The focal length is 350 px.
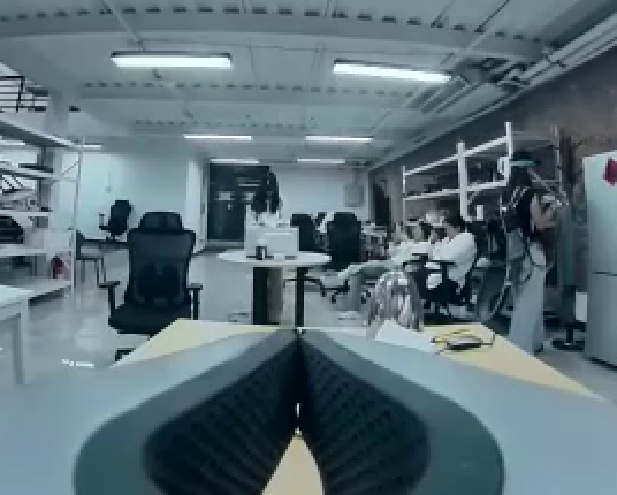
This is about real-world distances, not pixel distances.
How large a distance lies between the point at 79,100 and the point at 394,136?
465.8 centimetres

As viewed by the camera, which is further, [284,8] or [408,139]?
[408,139]

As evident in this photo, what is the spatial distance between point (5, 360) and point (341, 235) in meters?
3.862

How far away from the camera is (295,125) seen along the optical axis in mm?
4849

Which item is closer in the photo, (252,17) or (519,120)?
(252,17)

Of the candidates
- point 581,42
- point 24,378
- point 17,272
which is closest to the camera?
point 24,378

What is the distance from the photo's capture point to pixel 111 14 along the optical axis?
2338 millimetres

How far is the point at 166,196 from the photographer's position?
197.30 inches

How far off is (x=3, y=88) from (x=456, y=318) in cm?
882.3

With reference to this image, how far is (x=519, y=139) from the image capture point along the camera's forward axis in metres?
2.949

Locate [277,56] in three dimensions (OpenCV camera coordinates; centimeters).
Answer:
(-34.0, -203.8, 333.1)

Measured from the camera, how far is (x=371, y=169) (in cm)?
555.4

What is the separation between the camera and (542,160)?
126.80 inches

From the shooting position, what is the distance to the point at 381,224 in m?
5.225

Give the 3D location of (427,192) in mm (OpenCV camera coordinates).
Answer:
(1712, -752, 4815)

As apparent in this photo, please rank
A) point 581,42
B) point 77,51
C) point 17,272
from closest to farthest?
point 581,42, point 77,51, point 17,272

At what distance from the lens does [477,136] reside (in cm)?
433.9

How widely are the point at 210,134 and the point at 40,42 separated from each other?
2550 mm

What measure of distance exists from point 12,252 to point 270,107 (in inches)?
140.40

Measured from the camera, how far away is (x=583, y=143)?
2640mm

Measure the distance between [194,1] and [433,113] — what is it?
11.231ft

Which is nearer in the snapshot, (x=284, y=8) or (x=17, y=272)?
(x=284, y=8)

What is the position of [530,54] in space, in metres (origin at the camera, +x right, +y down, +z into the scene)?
(2.235, -1.792, 2.712)
